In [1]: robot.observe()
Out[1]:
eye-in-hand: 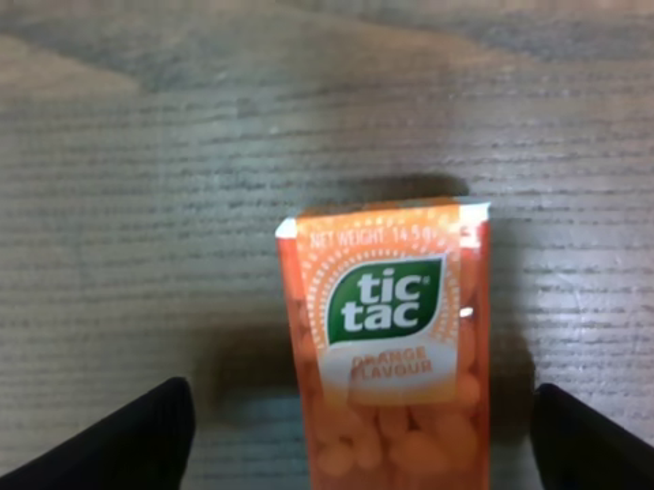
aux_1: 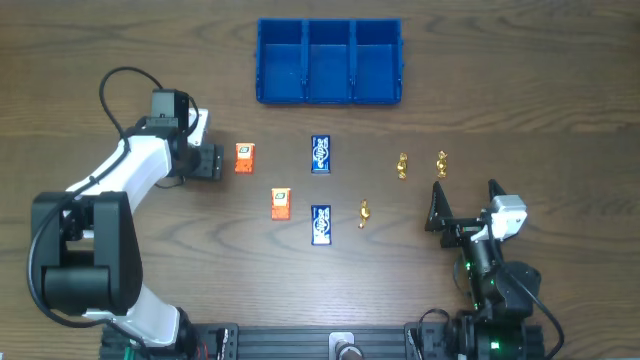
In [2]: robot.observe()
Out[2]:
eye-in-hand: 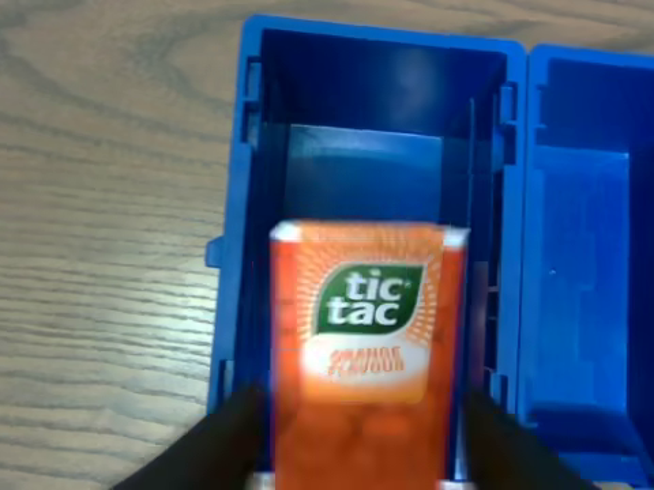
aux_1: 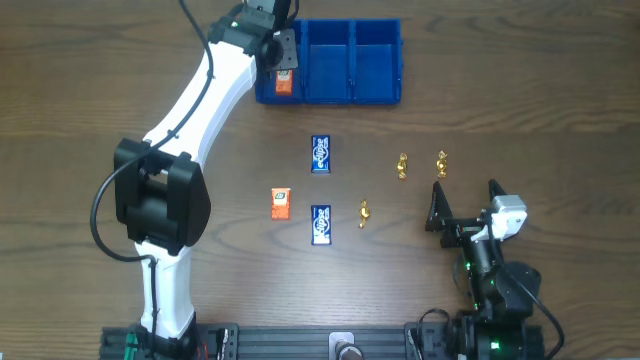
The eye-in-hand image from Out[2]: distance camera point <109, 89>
About 0.230m.
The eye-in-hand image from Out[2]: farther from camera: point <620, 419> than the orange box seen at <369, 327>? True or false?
True.
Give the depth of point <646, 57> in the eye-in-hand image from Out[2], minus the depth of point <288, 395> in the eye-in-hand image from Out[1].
0.052m.
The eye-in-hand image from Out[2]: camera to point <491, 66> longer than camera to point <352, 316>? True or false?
True.
